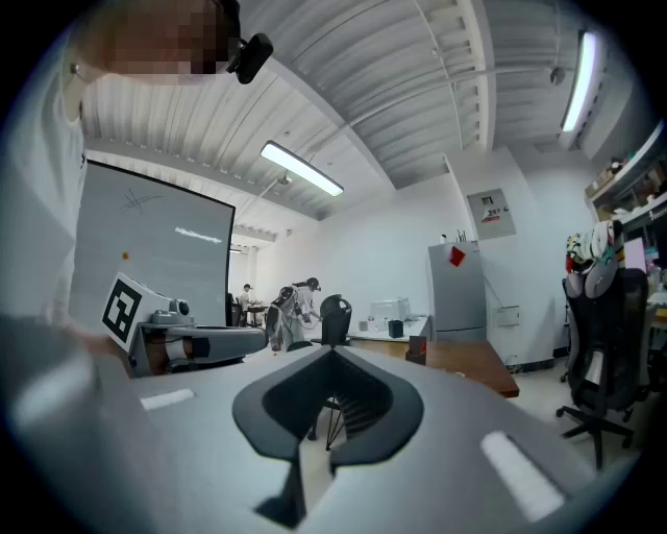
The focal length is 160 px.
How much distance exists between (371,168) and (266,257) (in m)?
3.852

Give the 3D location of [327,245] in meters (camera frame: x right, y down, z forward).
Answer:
(-0.147, -0.444, 3.124)

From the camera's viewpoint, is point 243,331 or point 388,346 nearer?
point 243,331

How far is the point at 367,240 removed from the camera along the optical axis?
2.593 m

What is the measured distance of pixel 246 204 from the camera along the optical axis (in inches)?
106.38

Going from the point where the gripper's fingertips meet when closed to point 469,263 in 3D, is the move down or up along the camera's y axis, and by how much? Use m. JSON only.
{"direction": "up", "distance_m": 0.096}

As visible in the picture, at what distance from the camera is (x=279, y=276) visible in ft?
13.207

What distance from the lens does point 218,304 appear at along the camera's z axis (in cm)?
77.6

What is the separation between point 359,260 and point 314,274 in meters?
1.073

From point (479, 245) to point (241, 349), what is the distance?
7.315 ft

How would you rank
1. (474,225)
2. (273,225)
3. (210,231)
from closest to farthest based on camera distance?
(210,231) → (474,225) → (273,225)

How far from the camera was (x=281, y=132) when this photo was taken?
1.451 m

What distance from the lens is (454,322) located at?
49.26 inches

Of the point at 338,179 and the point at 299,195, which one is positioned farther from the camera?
the point at 299,195

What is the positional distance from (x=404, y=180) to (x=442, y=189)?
67.1cm

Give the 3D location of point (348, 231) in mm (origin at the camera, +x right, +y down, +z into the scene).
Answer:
(250, -679, 2852)

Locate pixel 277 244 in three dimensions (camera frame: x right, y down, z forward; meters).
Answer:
(-1.628, -0.658, 4.287)

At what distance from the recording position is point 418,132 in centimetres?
148.3

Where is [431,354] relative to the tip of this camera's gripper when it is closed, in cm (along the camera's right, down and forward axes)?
(55.7, 43.8, 63.8)

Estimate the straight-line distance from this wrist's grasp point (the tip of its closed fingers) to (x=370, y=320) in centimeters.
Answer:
133.7

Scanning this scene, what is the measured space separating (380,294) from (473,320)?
1331 millimetres

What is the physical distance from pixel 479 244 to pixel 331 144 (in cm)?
217.1

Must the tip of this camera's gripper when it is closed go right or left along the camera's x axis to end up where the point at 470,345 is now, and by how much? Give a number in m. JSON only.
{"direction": "right", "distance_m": 0.825}

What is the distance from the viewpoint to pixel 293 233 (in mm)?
3886

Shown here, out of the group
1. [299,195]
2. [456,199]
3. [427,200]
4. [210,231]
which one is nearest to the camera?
[210,231]

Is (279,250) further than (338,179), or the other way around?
(279,250)

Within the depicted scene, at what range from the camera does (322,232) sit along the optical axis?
128.31 inches
